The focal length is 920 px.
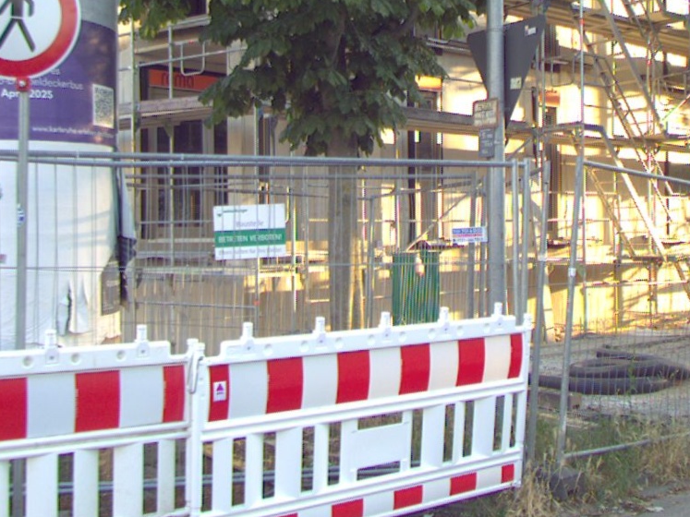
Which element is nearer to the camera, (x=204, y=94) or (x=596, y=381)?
(x=204, y=94)

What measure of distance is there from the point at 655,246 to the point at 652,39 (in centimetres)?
391

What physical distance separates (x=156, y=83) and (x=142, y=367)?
13.8 feet

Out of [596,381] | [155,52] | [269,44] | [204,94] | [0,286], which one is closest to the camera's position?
[0,286]

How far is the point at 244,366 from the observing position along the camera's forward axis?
12394 mm

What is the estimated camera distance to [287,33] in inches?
268

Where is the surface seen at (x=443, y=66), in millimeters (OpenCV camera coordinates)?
(901, -1685, 8347)

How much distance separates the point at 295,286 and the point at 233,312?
1594 mm

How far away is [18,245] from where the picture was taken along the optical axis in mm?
5427

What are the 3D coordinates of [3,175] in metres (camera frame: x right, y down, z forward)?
(-1.75, -0.41, 4.61)

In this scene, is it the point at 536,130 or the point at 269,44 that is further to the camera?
the point at 536,130

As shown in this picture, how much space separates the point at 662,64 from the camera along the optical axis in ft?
61.6

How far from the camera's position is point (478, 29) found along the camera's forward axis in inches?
271

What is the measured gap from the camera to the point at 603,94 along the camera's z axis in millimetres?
17560

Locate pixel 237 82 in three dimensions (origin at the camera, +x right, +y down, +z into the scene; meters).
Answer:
(-0.85, -1.34, 7.20)

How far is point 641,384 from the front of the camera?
958cm

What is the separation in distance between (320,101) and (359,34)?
722 mm

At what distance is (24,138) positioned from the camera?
5.28 m

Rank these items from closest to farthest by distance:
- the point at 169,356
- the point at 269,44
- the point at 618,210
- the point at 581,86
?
the point at 269,44
the point at 169,356
the point at 618,210
the point at 581,86

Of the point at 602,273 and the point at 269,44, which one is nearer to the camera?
the point at 269,44

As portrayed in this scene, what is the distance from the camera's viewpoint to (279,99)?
762cm

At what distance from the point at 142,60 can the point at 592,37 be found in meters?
7.55

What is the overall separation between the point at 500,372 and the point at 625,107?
7.05 meters
